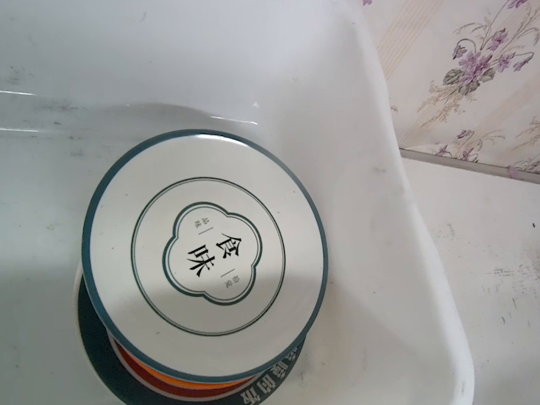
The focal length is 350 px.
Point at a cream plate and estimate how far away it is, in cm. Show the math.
Pixel: (203, 247)
Edge pixels: (205, 131), (205, 381)
Span in the image = 381 - 131 = 250 px
Real span ≈ 17.6 cm
Depth = focal length · real span / span in the image = 350 · 17.6 / 250 = 24.6 cm
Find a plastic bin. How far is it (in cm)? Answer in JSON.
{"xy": [13, 53], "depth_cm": 24.4}
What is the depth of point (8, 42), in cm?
23.6
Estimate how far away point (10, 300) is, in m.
0.232
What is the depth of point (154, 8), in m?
0.243
